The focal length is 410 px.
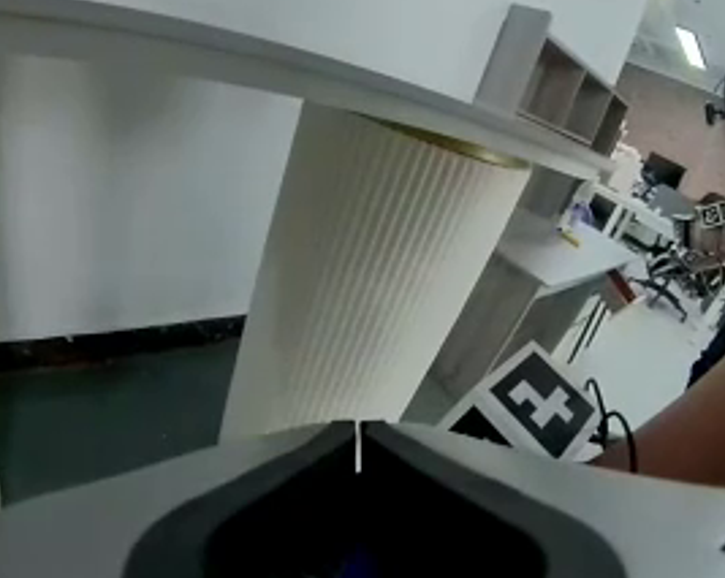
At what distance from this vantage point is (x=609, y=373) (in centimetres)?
217.3

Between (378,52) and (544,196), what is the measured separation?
38.01 inches

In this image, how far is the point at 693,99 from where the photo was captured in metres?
3.60

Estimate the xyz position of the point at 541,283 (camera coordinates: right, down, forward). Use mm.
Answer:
(441, -6, 971)

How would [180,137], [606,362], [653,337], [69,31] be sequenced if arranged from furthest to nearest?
[653,337]
[606,362]
[180,137]
[69,31]

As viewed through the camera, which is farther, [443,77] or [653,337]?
[653,337]

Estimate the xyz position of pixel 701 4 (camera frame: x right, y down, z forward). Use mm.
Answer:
(2984, -2326, 2407)

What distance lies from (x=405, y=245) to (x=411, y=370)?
200 millimetres

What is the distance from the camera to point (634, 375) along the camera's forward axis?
224.4cm

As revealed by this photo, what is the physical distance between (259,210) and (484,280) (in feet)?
2.05

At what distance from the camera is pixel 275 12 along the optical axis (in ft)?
1.94

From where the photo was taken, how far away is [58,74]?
0.46m

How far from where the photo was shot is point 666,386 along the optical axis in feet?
7.44

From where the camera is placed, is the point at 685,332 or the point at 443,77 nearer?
the point at 443,77

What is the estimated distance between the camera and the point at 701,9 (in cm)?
249.0

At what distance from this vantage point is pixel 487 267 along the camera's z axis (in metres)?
1.07

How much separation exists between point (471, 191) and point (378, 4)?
563 mm

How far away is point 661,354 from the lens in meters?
2.63

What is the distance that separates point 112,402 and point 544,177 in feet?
4.94

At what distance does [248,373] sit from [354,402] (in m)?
0.16

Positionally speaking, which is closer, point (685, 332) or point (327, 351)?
point (327, 351)

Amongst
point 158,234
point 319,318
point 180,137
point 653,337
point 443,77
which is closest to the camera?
point 319,318

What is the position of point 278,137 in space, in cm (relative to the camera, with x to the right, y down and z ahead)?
(-16.6, -29.6, 75.3)
